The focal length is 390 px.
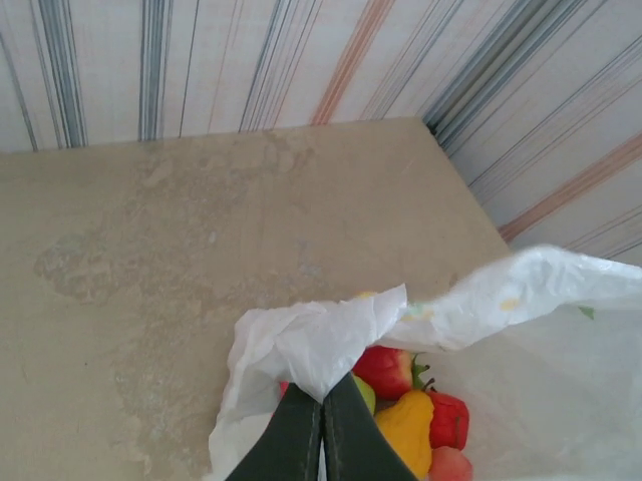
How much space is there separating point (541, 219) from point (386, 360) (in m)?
0.45

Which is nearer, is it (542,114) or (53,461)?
(53,461)

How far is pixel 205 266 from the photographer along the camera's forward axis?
44.5 cm

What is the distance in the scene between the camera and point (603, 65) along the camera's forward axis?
22.30 inches

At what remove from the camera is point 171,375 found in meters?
0.38

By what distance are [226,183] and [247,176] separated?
0.109 feet

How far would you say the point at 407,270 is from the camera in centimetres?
56.0

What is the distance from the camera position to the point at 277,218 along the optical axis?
0.52 metres

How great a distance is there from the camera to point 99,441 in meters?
0.33

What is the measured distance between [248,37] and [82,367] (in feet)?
1.24

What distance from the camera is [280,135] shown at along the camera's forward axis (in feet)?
1.95

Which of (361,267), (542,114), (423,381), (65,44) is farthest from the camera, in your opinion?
(542,114)

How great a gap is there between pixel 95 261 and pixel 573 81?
709 millimetres

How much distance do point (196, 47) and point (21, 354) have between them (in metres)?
0.34

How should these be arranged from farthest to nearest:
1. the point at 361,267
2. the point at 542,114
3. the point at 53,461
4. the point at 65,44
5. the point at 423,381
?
the point at 542,114
the point at 361,267
the point at 423,381
the point at 65,44
the point at 53,461

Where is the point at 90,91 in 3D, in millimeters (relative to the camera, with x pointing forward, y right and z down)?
(406, -237, -153)

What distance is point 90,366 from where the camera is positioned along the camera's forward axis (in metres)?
0.35

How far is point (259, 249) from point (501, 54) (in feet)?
1.76

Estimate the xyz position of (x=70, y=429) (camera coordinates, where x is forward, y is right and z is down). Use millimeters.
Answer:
(327, -208, 162)

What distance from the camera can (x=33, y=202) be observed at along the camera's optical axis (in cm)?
40.6

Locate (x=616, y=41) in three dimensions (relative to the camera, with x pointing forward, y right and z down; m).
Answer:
(0.549, 0.424, -0.278)

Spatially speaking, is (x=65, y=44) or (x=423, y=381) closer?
(x=65, y=44)

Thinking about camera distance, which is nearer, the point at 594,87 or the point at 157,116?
the point at 157,116
